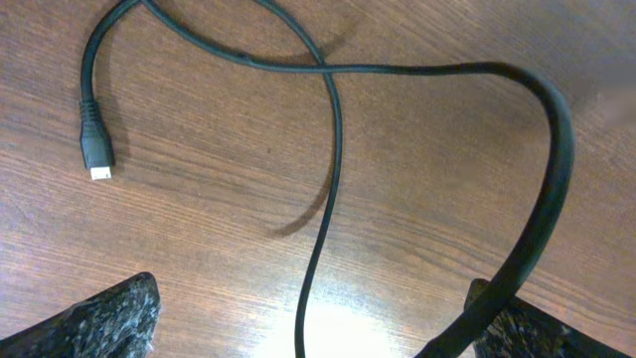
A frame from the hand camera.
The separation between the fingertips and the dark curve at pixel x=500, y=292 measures 4.9 centimeters.
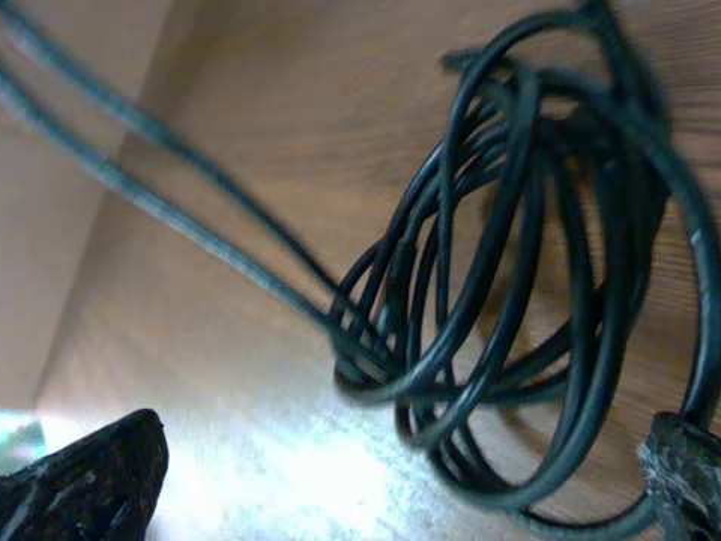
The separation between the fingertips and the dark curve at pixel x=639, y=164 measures 11.7 centimeters.
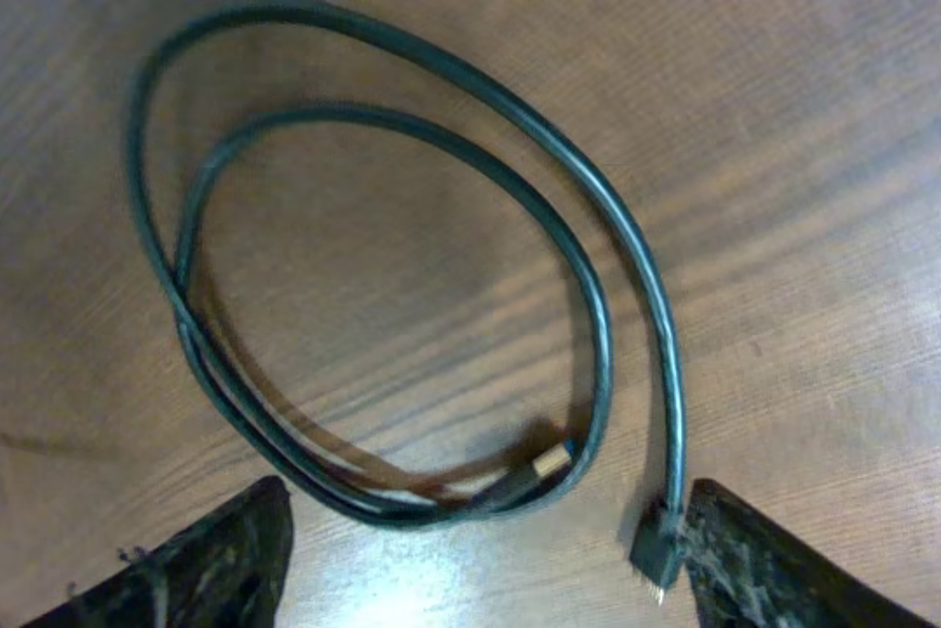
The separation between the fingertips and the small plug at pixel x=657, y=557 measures 11.2 centimeters.
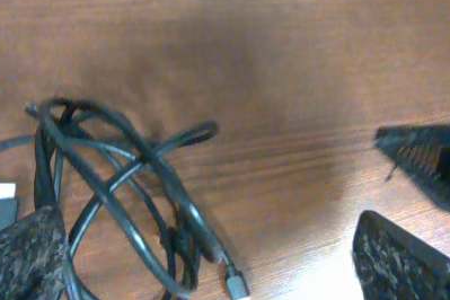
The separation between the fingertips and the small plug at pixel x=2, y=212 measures 21.7 centimeters.
